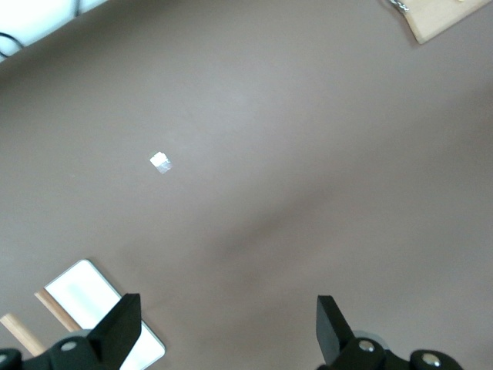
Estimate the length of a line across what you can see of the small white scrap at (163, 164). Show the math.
Actual span: about 3.6 cm
Edges: (155, 155), (168, 170)
Span in the image = sqrt((168 - 155)^2 + (170 - 155)^2) = 20 px
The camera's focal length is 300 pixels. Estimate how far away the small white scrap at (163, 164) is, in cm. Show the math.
Depth = focal length * actual span / span in the image = 300 * 3.6 / 20 = 54.0 cm
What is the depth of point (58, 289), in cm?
55.9
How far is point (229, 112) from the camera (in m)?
0.535
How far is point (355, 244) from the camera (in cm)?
58.0
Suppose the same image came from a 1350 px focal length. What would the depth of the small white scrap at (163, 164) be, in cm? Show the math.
Depth = focal length * actual span / span in the image = 1350 * 3.6 / 20 = 243.0 cm
